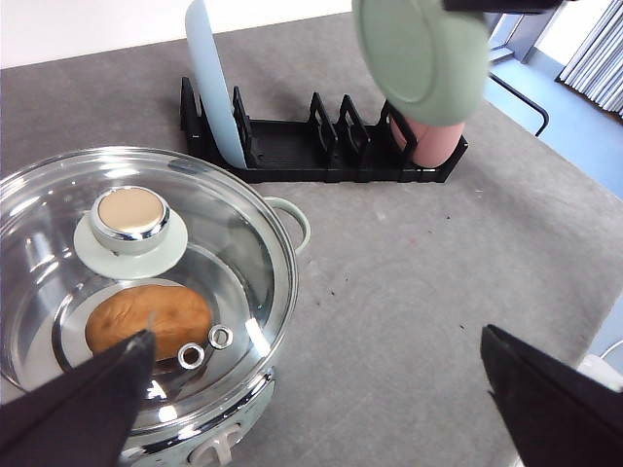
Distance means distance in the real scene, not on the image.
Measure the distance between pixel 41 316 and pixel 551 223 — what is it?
71.6 cm

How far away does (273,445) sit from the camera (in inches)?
15.86

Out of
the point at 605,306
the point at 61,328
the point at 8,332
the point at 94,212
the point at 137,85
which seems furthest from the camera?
the point at 137,85

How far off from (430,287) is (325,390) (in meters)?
0.20

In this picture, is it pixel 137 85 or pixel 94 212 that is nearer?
pixel 94 212

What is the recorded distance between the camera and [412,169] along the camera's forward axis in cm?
68.3

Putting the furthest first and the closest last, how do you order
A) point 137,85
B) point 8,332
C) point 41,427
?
point 137,85
point 8,332
point 41,427

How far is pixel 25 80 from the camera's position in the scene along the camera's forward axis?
2.032 feet

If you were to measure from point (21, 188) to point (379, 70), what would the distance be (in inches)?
13.50

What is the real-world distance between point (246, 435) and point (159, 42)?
0.67m

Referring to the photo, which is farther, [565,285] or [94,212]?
[565,285]

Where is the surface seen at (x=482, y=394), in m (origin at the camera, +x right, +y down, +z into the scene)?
(0.175, 0.179, 0.491)

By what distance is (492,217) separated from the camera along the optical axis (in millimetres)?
701

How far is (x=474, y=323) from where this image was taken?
1.813 ft

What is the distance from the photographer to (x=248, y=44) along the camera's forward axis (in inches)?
33.45

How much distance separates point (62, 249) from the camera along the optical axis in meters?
0.38

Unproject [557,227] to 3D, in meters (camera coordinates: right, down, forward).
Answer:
(0.382, -0.009, 0.729)

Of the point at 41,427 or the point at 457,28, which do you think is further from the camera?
the point at 457,28

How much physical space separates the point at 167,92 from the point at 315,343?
45.8cm

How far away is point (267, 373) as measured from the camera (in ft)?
1.04

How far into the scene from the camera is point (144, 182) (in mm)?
398

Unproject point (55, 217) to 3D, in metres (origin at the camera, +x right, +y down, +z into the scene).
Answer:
(-0.221, -0.013, 0.367)

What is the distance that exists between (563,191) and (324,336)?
1.863 feet
